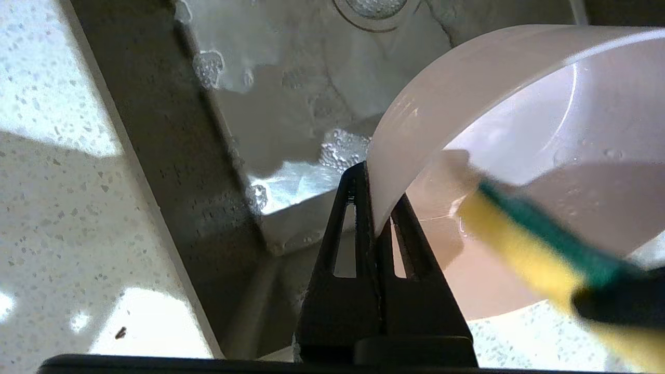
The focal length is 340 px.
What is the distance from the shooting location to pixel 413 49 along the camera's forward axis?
42.6cm

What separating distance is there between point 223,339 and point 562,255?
0.198m

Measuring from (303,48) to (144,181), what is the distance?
278 millimetres

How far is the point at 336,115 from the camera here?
0.418m

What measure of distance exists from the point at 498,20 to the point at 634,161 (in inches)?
15.33

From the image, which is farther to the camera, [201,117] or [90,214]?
[201,117]

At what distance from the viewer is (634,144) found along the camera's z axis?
0.125 m

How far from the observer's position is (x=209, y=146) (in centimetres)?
35.2

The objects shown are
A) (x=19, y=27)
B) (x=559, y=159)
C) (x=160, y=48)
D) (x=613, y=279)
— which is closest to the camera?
(x=613, y=279)

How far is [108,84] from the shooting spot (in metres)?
0.197

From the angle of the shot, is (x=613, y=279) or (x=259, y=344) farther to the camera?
(x=259, y=344)

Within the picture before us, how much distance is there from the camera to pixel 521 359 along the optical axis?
228 millimetres

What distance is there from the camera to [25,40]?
0.183 m

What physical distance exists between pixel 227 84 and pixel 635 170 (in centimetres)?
38.5

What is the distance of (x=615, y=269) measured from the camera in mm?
111

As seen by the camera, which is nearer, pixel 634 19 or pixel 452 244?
pixel 452 244

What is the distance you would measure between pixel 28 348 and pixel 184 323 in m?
0.087

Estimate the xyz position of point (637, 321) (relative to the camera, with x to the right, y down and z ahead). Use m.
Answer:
(0.095, 0.042, 0.105)

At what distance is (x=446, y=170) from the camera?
0.506 feet

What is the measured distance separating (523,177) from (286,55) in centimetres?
33.2

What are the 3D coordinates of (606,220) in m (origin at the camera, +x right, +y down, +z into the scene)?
(0.114, 0.013, 0.141)

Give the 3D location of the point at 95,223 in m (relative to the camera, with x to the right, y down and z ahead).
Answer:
(-0.137, 0.020, 0.191)

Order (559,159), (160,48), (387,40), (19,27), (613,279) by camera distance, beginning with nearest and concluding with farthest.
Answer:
1. (613,279)
2. (559,159)
3. (19,27)
4. (160,48)
5. (387,40)
